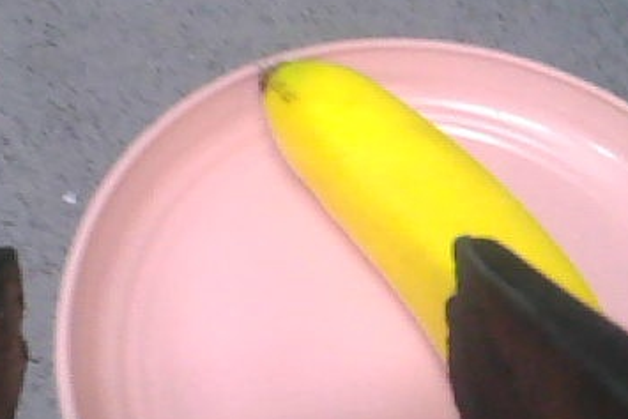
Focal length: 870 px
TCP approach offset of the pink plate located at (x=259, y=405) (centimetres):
9.9
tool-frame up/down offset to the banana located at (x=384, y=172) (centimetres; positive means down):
3.5
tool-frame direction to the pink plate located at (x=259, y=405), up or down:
down
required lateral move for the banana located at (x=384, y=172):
right
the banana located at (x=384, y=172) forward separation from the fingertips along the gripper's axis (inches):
5.0
